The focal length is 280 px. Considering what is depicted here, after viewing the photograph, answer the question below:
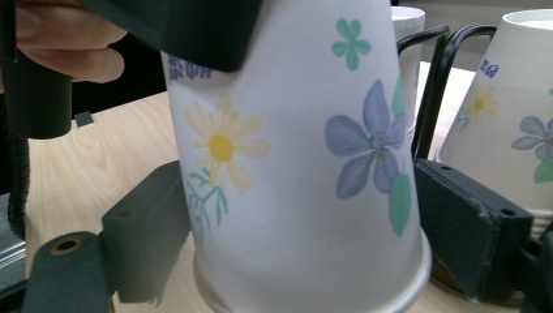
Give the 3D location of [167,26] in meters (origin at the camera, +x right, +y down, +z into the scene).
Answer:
(-0.017, -0.021, 0.045)

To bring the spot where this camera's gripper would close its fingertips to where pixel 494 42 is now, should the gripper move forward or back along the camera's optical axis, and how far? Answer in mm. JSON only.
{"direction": "forward", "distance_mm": 19}

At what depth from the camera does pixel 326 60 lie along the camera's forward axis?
56mm

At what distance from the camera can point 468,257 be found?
6.9cm

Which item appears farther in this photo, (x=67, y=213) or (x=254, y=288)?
(x=67, y=213)

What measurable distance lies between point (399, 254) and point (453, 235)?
1.5cm

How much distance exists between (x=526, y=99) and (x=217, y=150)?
0.13m

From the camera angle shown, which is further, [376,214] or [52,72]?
[52,72]

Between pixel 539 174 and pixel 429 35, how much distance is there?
93 mm

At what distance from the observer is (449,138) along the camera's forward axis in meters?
0.16

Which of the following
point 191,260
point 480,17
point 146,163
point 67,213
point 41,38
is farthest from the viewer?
point 480,17

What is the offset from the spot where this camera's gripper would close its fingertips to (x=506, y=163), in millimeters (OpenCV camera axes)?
(100, -3, 20)

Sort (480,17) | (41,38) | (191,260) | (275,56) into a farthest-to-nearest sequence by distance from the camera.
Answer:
(480,17) > (191,260) > (41,38) > (275,56)

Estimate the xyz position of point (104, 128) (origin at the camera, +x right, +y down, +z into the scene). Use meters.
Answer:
(-0.233, -0.038, 0.384)

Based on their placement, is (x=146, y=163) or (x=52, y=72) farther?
(x=146, y=163)

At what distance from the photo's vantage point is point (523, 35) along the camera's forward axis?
11.6 cm

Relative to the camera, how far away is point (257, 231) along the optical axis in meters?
0.07

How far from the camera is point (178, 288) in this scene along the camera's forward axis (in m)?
0.18

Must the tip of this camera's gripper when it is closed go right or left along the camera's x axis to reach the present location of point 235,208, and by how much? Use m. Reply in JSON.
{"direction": "left", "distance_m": 0.018}

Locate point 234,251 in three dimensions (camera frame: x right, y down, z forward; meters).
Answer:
(-0.010, 0.023, 0.070)

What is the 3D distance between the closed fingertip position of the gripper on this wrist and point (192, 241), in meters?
0.14

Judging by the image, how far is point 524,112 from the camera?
12.1 centimetres

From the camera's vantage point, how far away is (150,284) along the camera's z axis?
0.215ft

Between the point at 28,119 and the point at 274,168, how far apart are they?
0.13 metres

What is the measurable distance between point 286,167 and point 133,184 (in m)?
0.26

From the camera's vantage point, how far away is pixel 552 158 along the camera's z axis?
122 millimetres

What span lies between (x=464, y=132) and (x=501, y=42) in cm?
4.4
